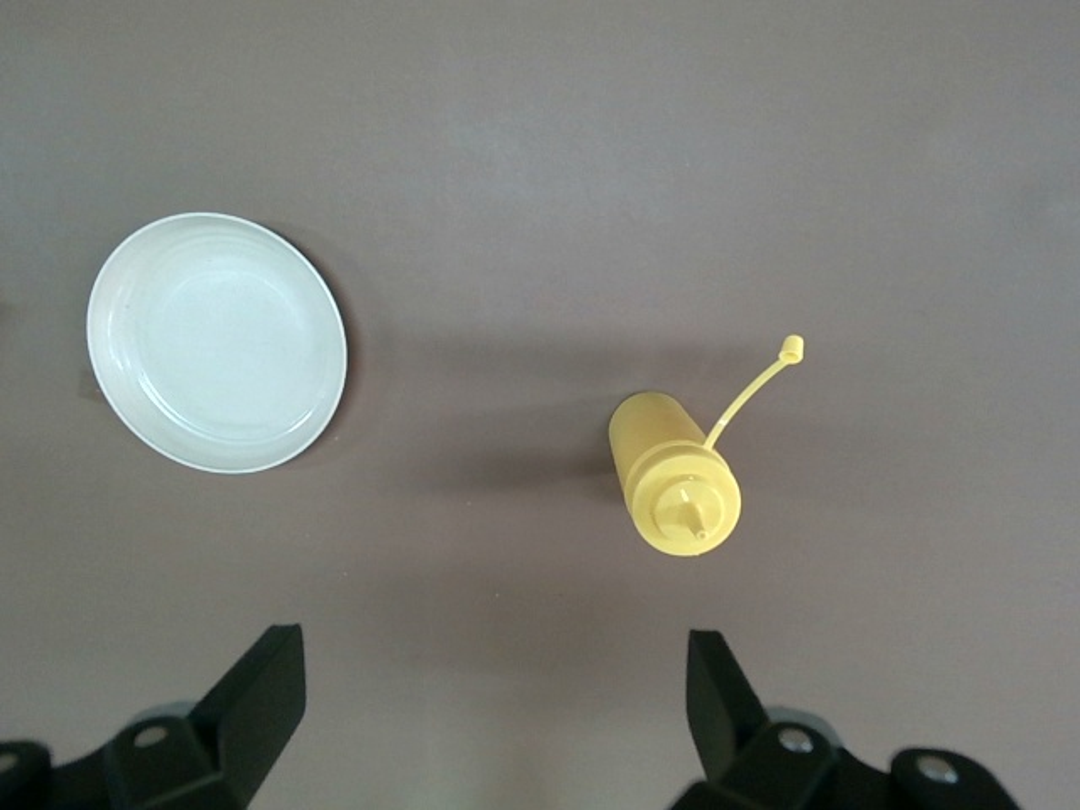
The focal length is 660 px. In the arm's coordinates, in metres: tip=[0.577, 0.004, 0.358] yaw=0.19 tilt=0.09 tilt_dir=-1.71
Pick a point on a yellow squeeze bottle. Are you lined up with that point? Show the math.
Yellow squeeze bottle: pixel (680, 490)
Spot straight below the gripper: (538, 391)
Error right in the image ~ 0.082 m
Error up in the image ~ -0.026 m
Image right, in the arm's axes = (cos(yaw), sin(yaw)) = (cos(0.19), sin(0.19)) = (0.982, 0.189)
Image up, in the arm's axes = (-sin(yaw), cos(yaw)) = (-0.189, 0.982)
Move = error right * image right + error up * image up = 0.082 * (0.982, 0.189) + (-0.026) * (-0.189, 0.982) = (0.085, -0.010) m
New position = tip + move = (0.577, 0.004) + (0.085, -0.010) = (0.662, -0.006) m
Distance to move = sqrt(0.085**2 + (-0.010)**2) = 0.086 m
Lined up (within 0.02 m)? 0.086 >= 0.02, so no
